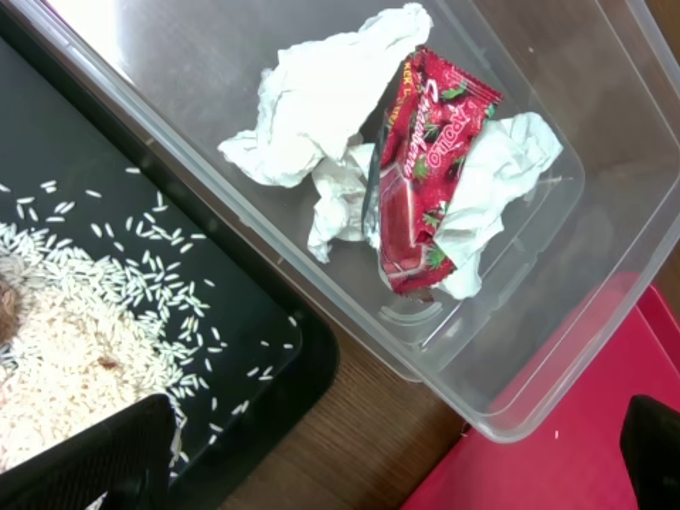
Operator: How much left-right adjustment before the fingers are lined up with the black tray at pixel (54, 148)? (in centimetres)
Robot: Left 15.8 cm.
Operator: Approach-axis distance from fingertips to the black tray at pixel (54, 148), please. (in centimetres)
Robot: 13.6 cm.
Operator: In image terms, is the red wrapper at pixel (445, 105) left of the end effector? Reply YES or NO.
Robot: NO.
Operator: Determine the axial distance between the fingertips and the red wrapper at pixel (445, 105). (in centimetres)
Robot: 18.1 cm.
